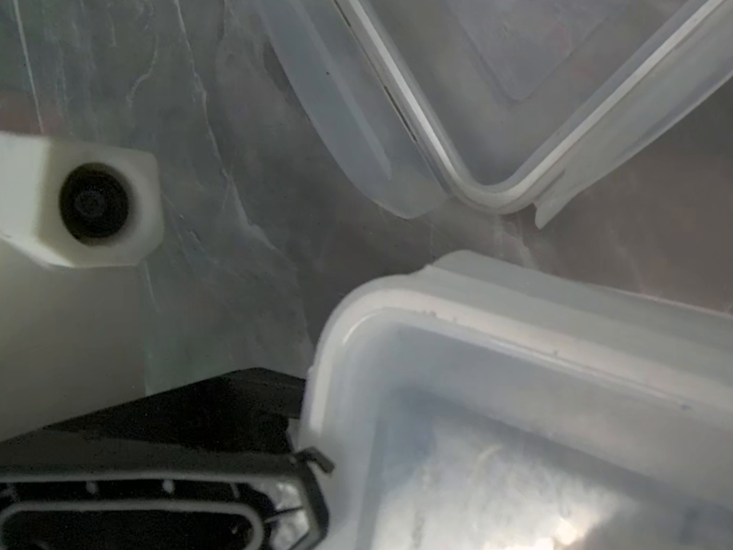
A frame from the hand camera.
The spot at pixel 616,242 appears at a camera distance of 137 millimetres.
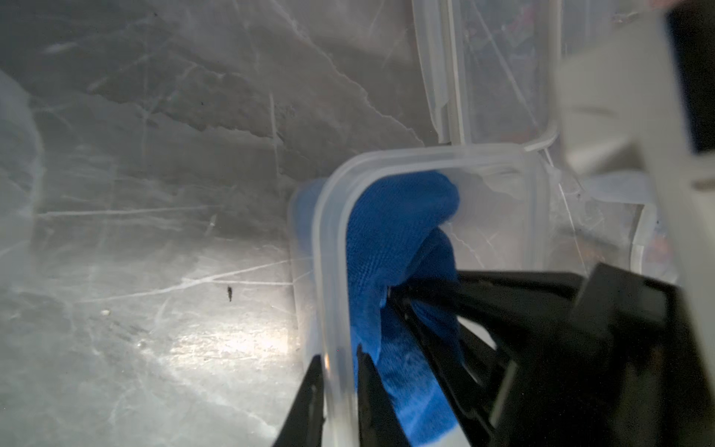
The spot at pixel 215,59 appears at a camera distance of 120 millimetres.
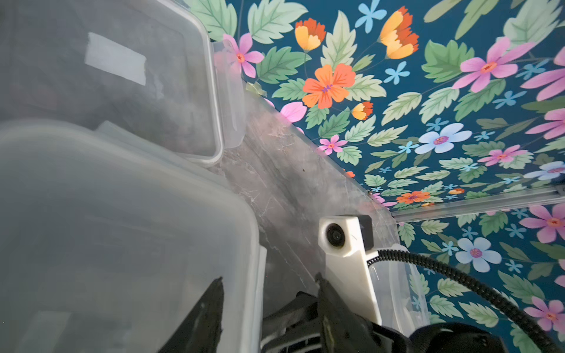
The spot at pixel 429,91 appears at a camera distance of 311 millimetres.
